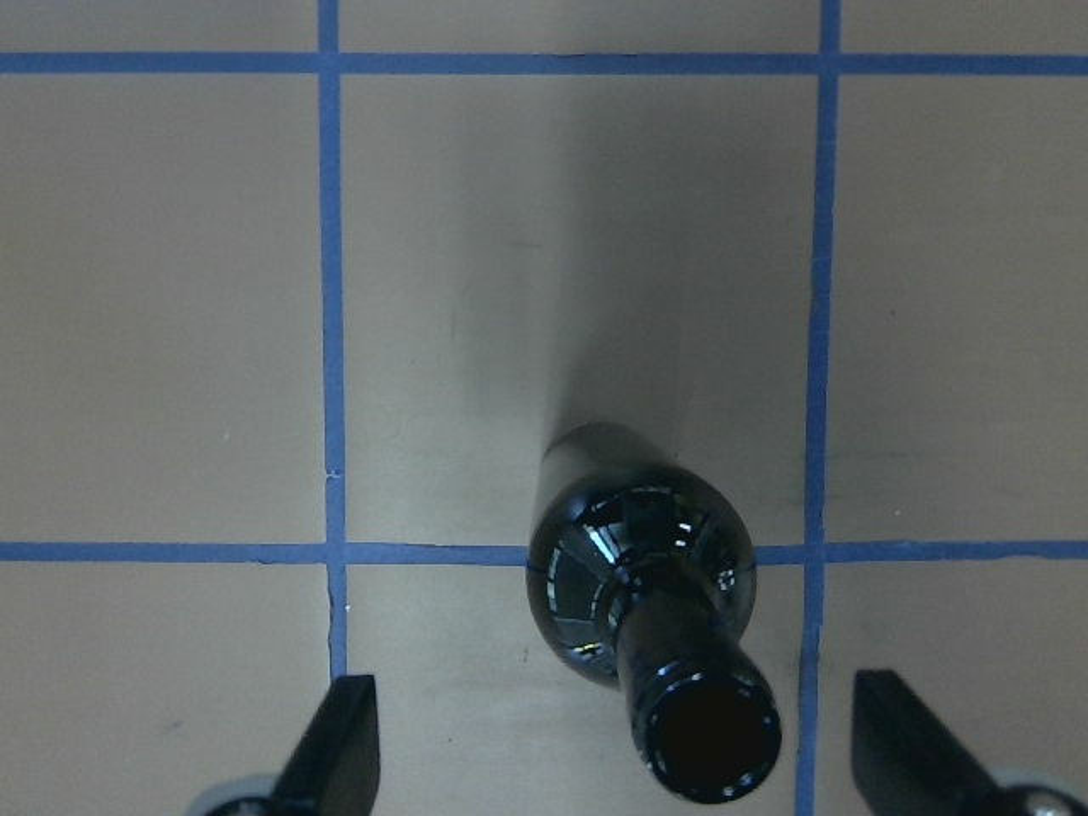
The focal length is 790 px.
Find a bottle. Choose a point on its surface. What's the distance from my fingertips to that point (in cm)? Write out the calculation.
Where the fingertips would meet: at (609, 693), depth ≈ 16.0 cm
Bottle: at (640, 570), depth ≈ 22.1 cm
Forward = object depth - fingertip depth = 22.1 - 16.0 = 6.1 cm
Right of the fingertips ≈ 1.3 cm
Down from the fingertips ≈ -1.2 cm
Straight-line distance = sqrt(forward^2 + right^2 + down^2) = sqrt(6.1^2 + 1.3^2 + (-1.2)^2) = 6.4 cm
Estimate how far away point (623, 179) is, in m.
0.382
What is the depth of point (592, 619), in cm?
22.6
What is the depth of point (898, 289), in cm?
38.8
